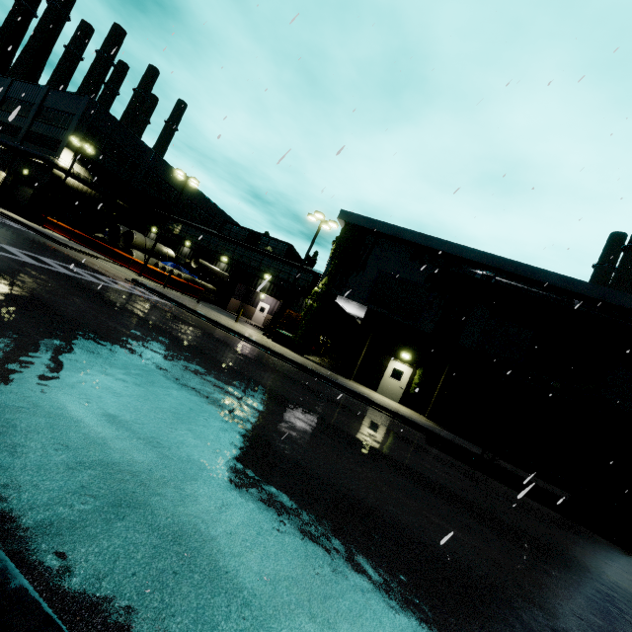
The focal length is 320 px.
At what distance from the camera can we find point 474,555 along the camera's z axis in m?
5.29

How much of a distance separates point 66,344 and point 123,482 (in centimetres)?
433

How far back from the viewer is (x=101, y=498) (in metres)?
3.03

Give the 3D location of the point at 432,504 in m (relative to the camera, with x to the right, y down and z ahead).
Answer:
(2.46, 3.98, 6.69)

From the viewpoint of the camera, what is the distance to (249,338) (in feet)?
61.3

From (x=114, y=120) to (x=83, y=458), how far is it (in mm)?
47011

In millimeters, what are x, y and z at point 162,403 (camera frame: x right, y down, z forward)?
(-2737, 1558, 5633)

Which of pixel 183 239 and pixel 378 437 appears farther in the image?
pixel 183 239

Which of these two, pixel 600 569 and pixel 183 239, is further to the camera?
pixel 183 239

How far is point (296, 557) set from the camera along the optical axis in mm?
3422

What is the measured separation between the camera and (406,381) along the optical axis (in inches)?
798

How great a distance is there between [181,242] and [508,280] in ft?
118

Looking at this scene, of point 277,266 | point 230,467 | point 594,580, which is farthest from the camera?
point 277,266

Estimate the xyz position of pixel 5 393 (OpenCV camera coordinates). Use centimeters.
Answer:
(-386, 96, 393)

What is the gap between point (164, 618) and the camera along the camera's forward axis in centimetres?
226

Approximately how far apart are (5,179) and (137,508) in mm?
51182

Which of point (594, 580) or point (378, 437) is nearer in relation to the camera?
point (594, 580)

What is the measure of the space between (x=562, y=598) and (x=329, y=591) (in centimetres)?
478

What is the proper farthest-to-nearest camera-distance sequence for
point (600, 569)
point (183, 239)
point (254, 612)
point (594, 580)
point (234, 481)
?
point (183, 239) → point (600, 569) → point (594, 580) → point (234, 481) → point (254, 612)

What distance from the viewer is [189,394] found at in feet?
21.7

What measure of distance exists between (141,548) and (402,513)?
4452mm

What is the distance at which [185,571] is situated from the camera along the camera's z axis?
2684 millimetres

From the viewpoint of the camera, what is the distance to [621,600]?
618 cm
